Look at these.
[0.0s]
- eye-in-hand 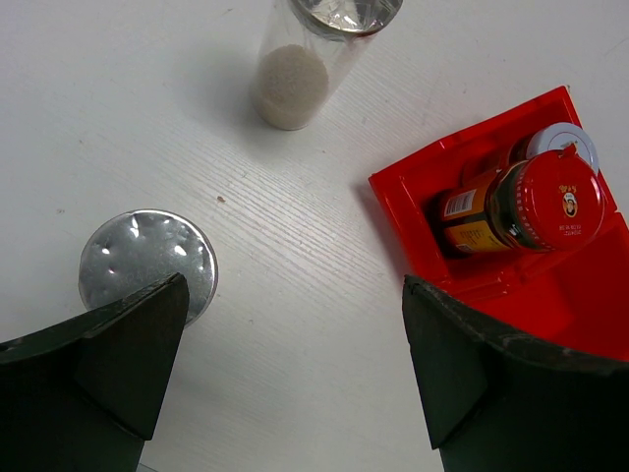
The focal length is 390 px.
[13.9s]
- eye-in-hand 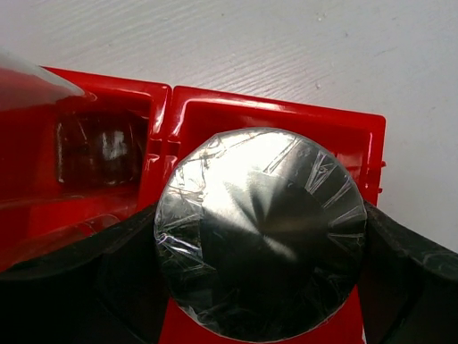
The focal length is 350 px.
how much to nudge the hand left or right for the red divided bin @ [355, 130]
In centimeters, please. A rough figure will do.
5 centimetres to the right.
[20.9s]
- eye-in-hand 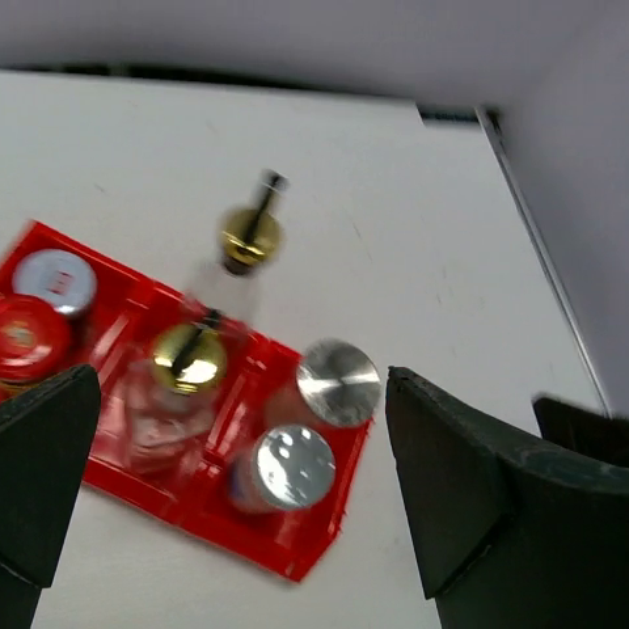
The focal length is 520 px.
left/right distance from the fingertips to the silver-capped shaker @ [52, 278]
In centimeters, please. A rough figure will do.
17 centimetres to the left.
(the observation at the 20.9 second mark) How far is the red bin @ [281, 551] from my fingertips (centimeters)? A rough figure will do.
35 centimetres.
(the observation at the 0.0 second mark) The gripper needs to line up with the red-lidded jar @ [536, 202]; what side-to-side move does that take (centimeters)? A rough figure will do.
15 centimetres to the right.
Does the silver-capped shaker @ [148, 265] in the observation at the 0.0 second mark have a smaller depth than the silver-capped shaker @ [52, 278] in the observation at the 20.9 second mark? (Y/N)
Y.
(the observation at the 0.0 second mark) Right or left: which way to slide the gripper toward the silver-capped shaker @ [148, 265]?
Left.
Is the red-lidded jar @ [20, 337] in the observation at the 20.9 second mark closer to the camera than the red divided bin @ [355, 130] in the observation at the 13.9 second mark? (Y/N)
N.
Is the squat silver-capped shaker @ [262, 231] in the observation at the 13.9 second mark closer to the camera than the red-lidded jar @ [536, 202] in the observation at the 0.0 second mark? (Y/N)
Y.
